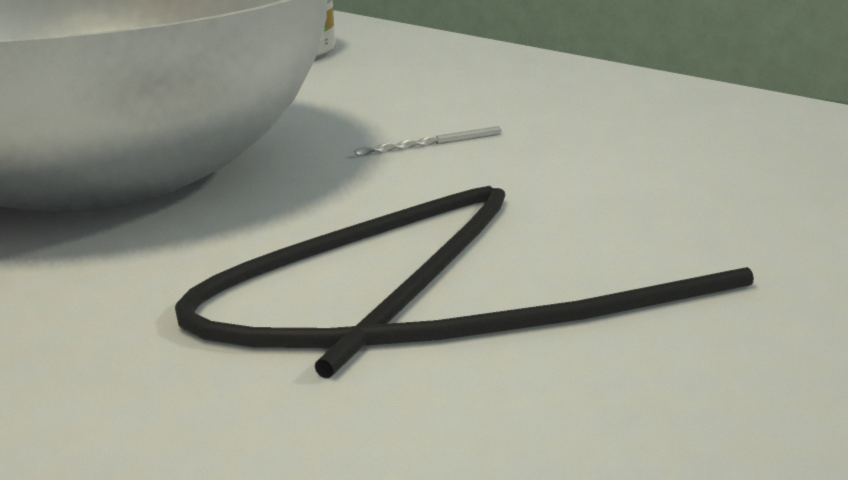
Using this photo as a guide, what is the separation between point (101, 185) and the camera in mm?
328

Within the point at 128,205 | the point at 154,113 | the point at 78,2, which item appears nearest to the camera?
the point at 154,113

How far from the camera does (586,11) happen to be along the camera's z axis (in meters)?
3.498

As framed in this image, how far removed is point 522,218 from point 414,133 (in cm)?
11.0

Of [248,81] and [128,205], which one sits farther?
[128,205]

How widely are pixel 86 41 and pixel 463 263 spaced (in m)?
0.124

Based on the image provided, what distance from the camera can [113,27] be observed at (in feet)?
1.490

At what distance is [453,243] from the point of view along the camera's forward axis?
0.995ft

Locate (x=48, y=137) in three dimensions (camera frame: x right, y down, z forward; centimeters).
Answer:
(-11.1, -3.0, 30.2)

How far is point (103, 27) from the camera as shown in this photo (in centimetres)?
45.4

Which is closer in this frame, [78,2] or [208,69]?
[208,69]

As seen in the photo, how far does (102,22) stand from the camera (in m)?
0.453

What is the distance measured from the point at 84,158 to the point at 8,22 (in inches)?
6.40

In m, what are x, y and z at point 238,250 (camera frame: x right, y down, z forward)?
(-0.058, 0.003, 0.318)

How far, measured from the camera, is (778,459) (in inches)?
8.06

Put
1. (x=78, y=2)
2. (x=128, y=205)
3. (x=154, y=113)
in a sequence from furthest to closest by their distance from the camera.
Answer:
(x=78, y=2)
(x=128, y=205)
(x=154, y=113)

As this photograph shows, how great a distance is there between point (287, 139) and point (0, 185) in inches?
5.29

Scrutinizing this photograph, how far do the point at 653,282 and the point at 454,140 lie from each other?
15.0 centimetres

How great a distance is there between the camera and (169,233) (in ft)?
1.094

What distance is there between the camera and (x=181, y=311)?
0.877 feet

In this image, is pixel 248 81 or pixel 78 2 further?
pixel 78 2

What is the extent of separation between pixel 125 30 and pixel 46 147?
4.4cm

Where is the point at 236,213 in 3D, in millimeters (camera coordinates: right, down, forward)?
(-64, -9, 349)
